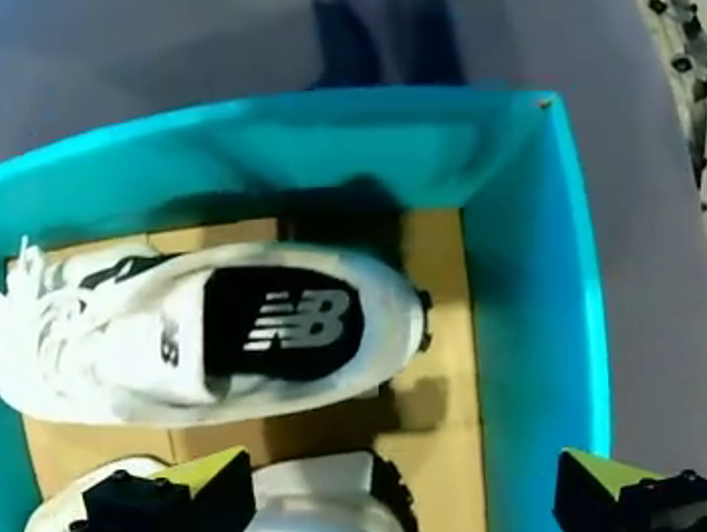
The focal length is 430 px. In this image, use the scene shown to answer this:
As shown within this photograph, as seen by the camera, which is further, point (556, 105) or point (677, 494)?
point (556, 105)

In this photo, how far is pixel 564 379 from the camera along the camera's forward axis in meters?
0.15

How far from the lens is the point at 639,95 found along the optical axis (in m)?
0.30

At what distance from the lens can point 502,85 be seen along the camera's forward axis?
0.29m

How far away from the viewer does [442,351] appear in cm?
26.2

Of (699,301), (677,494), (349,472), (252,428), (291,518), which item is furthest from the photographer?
(699,301)

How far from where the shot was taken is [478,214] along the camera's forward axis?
240mm

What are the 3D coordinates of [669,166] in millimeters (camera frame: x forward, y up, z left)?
(290, 94, -272)

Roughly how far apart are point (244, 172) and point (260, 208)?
0.196 feet

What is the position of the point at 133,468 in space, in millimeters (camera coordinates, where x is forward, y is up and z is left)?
(244, -135, 157)

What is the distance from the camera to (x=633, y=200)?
0.28 m

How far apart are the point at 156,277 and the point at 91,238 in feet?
0.44

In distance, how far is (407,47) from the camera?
0.29 meters

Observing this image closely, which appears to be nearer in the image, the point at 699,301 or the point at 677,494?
the point at 677,494

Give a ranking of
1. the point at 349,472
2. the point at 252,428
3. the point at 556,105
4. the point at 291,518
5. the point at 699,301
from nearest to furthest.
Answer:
the point at 556,105 → the point at 291,518 → the point at 349,472 → the point at 252,428 → the point at 699,301

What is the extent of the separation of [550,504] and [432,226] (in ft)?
0.59

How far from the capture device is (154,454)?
0.823 feet

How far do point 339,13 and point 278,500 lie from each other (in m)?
0.34

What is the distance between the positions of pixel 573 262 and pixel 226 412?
0.484 ft

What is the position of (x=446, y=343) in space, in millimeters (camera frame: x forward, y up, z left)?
(263, -49, -58)

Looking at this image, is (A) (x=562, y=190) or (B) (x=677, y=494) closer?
(B) (x=677, y=494)

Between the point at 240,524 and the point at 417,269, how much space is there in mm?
201

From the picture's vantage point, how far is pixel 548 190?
0.495ft
